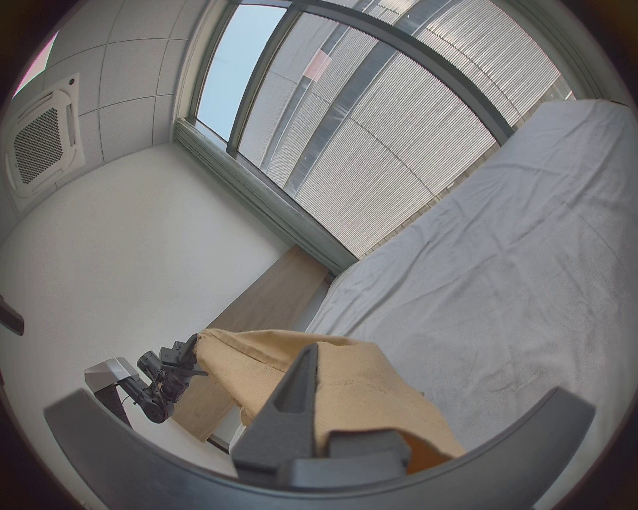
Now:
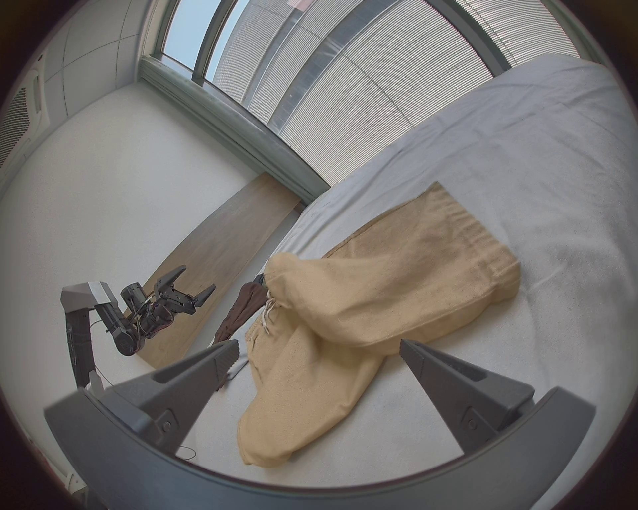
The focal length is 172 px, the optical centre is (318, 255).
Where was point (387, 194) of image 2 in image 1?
[427, 296]
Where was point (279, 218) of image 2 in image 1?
[311, 290]
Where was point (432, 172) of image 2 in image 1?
[463, 283]
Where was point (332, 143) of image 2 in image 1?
[358, 221]
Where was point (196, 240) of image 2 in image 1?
[235, 312]
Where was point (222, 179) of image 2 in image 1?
[257, 251]
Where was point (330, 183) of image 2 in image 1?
[357, 255]
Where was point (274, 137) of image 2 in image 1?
[305, 214]
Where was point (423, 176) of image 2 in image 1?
[456, 284]
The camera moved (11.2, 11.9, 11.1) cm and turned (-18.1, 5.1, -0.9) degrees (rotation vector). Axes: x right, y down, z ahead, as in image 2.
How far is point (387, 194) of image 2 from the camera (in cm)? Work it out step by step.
Same point in image 1: (427, 296)
Lens distortion: too large to triangulate
Depth by eye ~ 37.8 cm
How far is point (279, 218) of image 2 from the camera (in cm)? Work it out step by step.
Same point in image 1: (311, 290)
Lens distortion: small
With the camera's turn undone = (311, 290) rotated by (18.1, -5.1, 0.9) degrees = (296, 235)
Disparity in x = 296 - 279 = 17 px
Pixels from centre = 296 - 318 = -22 px
Depth = (focal length * move right - pixels from centre * move ahead) / disparity = (172 * 11.2 - (-22) * 11.1) / 17 = (1926.4 - (-244.2)) / 17 = 2170.6 / 17 = 127.7 cm
